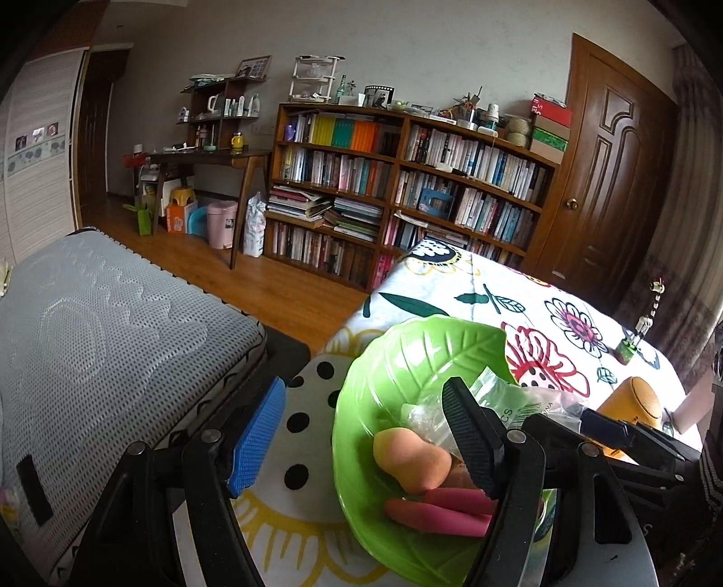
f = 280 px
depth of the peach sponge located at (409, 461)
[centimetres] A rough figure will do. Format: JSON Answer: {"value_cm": 15}
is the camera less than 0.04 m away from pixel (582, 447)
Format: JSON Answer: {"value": false}
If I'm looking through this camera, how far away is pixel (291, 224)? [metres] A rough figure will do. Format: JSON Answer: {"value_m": 1.73}
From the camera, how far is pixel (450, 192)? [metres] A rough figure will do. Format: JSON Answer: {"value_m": 1.32}
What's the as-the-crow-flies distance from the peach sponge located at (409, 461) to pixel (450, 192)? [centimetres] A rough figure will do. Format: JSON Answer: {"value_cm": 143}
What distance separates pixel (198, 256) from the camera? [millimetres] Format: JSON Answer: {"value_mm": 1727}
